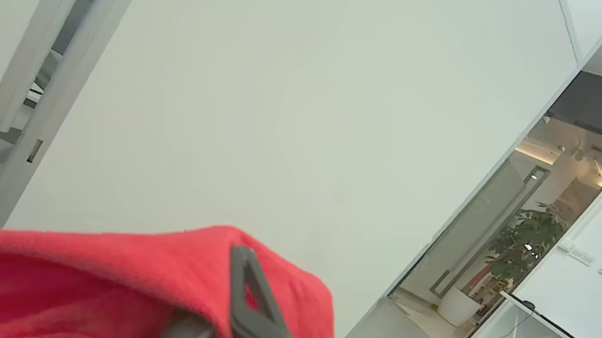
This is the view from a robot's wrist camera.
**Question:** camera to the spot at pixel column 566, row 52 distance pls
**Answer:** The spot at pixel column 566, row 52 sits about 1.173 m away.

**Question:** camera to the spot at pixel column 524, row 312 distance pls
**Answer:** The spot at pixel column 524, row 312 sits about 3.453 m away.

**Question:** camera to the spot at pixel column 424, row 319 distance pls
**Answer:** The spot at pixel column 424, row 319 sits about 4.362 m away.

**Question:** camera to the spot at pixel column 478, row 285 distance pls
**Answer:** The spot at pixel column 478, row 285 sits about 4.457 m away.

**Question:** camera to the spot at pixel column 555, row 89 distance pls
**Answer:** The spot at pixel column 555, row 89 sits about 1.233 m away.

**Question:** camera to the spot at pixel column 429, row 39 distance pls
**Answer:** The spot at pixel column 429, row 39 sits about 0.856 m away.

